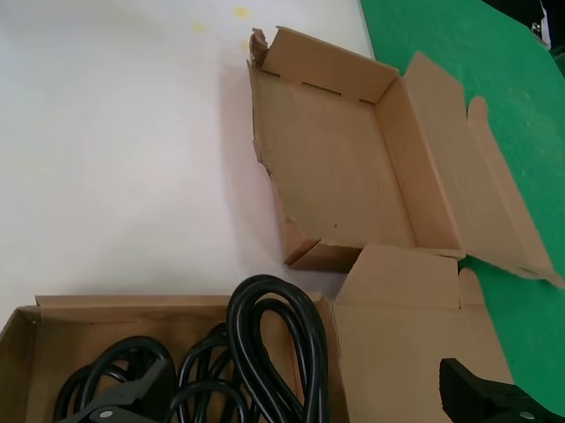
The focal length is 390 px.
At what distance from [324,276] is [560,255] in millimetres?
408

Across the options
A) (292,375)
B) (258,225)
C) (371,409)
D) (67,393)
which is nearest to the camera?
(67,393)

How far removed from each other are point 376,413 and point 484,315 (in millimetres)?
197

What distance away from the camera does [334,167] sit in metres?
0.43

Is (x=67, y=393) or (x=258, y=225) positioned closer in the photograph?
(x=67, y=393)

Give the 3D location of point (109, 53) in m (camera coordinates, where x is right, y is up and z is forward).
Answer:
(-0.160, 0.146, 0.361)

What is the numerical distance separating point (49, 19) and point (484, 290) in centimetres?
51.4

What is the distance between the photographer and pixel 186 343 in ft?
0.88

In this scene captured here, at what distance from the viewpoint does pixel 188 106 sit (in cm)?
37.7

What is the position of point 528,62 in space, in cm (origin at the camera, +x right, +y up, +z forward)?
(55.9, 33.9, 88.1)

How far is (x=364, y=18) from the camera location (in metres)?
0.64

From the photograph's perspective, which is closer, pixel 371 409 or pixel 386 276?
pixel 371 409

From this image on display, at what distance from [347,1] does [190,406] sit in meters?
0.64

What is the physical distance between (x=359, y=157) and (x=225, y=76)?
17.7cm

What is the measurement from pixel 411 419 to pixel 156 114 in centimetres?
32.5

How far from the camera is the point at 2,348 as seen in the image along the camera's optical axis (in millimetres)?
187

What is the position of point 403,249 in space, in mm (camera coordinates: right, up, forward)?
(101, -32, 327)

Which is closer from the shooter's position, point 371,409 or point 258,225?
point 371,409

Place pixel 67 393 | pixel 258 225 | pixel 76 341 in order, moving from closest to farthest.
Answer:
pixel 67 393 < pixel 76 341 < pixel 258 225

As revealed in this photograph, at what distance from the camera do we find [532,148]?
2.222 feet

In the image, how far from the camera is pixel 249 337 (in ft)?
0.74

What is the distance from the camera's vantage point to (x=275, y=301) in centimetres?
23.6

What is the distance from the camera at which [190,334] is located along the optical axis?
0.27m
